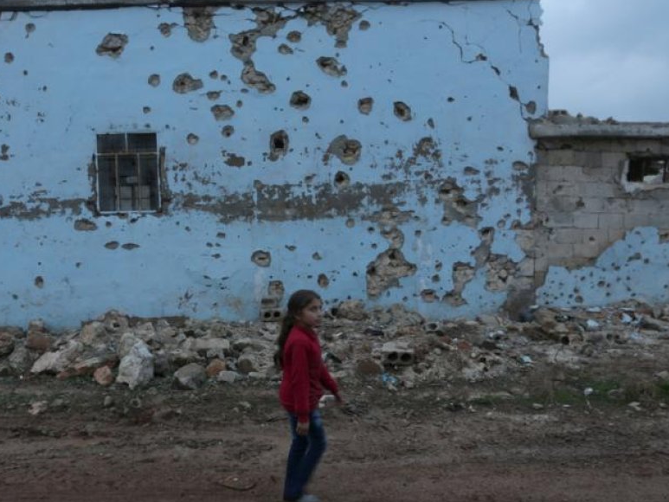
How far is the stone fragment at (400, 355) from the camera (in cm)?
600.8
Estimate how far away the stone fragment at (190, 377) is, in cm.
567.6
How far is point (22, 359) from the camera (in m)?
6.381
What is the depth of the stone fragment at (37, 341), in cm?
660.2
